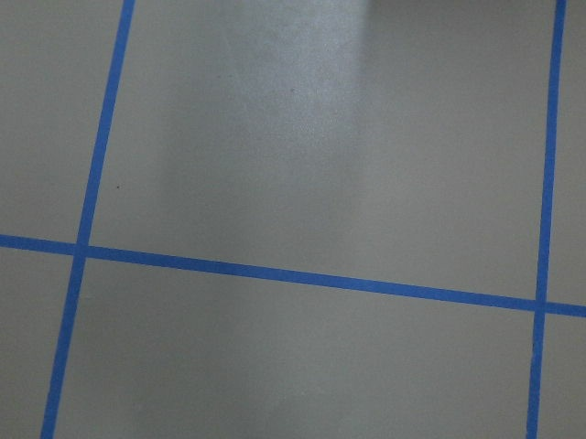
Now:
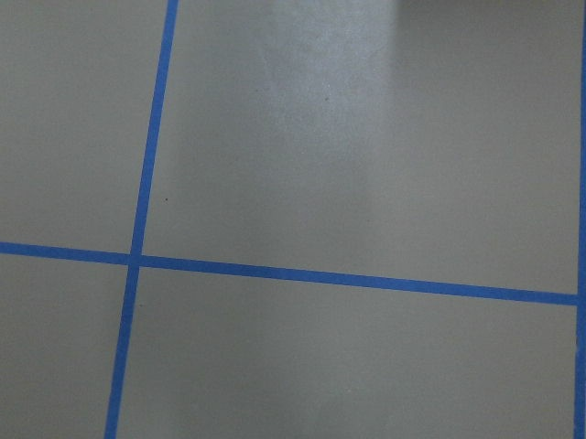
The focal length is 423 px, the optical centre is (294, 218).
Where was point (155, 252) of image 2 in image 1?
[103, 243]
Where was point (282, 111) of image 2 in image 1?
[245, 99]
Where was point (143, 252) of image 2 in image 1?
[90, 243]
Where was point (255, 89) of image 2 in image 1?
[218, 75]
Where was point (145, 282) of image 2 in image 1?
[91, 273]
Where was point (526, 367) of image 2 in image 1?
[482, 371]
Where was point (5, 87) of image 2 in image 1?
out of view
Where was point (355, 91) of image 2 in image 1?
[322, 84]
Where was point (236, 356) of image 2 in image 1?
[186, 354]
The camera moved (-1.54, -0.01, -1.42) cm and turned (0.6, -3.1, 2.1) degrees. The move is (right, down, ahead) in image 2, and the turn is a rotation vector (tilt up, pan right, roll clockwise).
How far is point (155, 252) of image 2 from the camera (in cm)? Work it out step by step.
Same point in image 1: (103, 243)
Lens distortion: small
With the camera's turn undone = (103, 243) rotated by (-0.6, 3.1, -2.1) degrees = (131, 253)
Parallax in x = 131 - 155 = -24 px
Pixels from centre = 131 - 294 = -163 px
Depth = (focal length * move right - pixels from centre * move ahead) / parallax = (423 * (-1.54) - (-163) * (-1.42)) / (-24) = (-651.42 - 231.46) / (-24) = -882.88 / (-24) = 36.8 cm
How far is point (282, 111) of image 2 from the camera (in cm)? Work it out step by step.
Same point in image 1: (245, 99)
Lens distortion: small
With the camera's turn undone = (245, 99) rotated by (-0.6, 3.1, -2.1) degrees = (264, 106)
Parallax in x = 264 - 282 = -18 px
Pixels from centre = 264 - 294 = -30 px
Depth = (focal length * move right - pixels from centre * move ahead) / parallax = (423 * (-1.54) - (-30) * (-1.42)) / (-18) = (-651.42 - 42.6) / (-18) = -694.02 / (-18) = 38.6 cm
